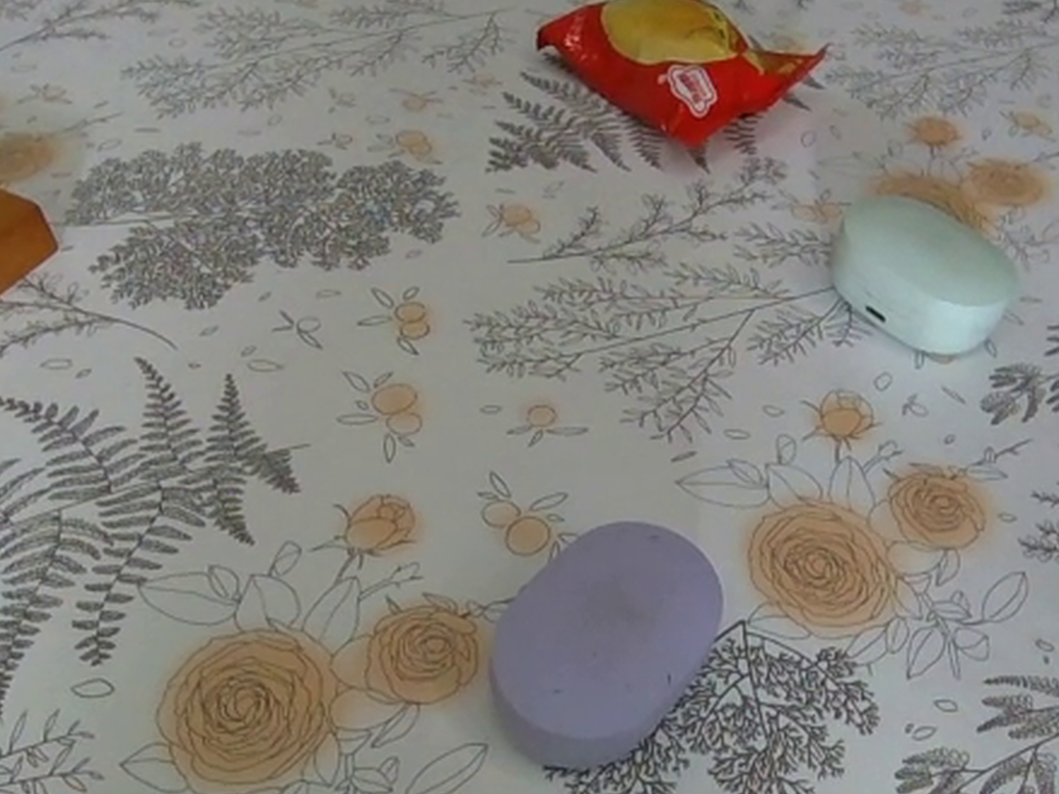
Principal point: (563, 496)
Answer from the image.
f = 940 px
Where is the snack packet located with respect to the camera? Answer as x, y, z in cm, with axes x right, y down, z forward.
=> [4.3, -17.0, 35.6]
